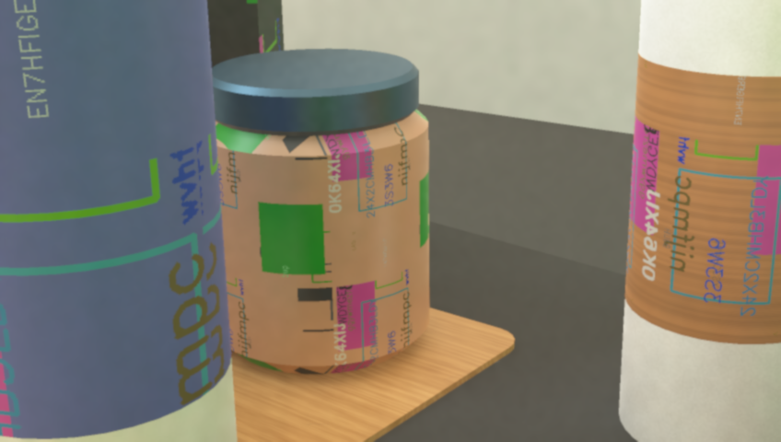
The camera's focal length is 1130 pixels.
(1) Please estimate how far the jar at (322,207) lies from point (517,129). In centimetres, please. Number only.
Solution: 312.0
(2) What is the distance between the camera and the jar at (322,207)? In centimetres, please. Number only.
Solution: 35.8
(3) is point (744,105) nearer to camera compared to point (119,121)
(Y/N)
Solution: N
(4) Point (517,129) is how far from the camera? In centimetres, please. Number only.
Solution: 343.9
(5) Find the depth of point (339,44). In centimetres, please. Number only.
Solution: 390.5
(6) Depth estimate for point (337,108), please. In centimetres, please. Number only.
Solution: 35.2
